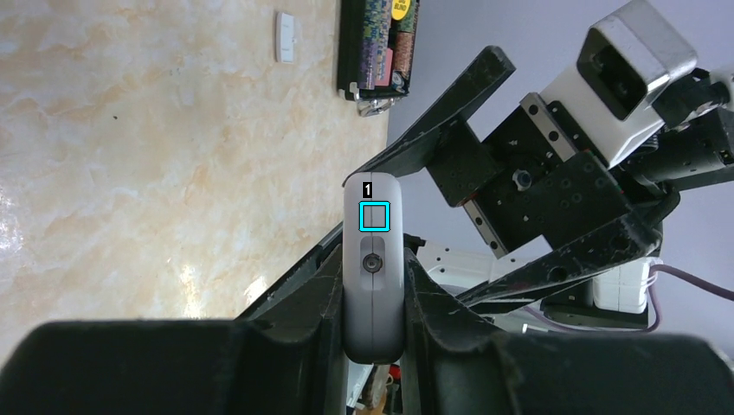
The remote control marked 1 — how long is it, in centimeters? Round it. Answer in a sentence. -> I make the remote control marked 1 about 5cm.
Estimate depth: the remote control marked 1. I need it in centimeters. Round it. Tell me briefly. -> 10cm.
